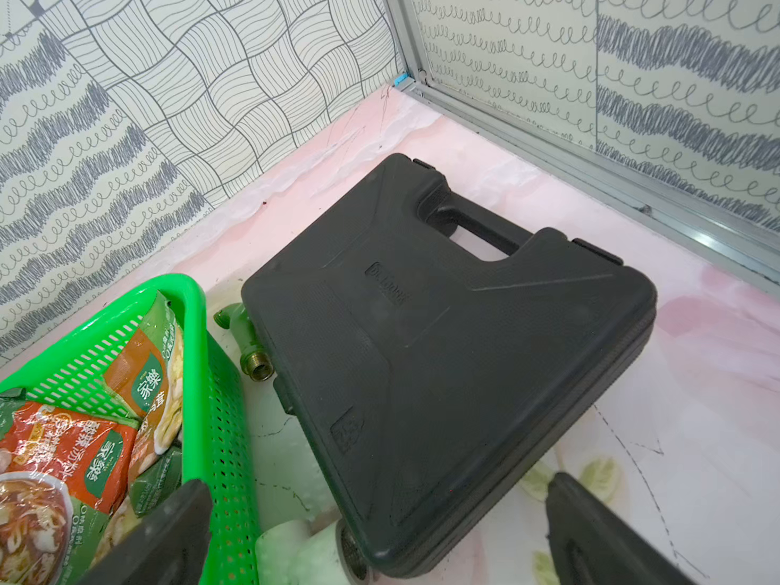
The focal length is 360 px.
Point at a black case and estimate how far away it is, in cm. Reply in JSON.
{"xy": [447, 337], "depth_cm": 19.7}
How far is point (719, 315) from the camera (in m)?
0.207
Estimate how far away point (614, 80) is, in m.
0.307
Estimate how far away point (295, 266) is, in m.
0.288
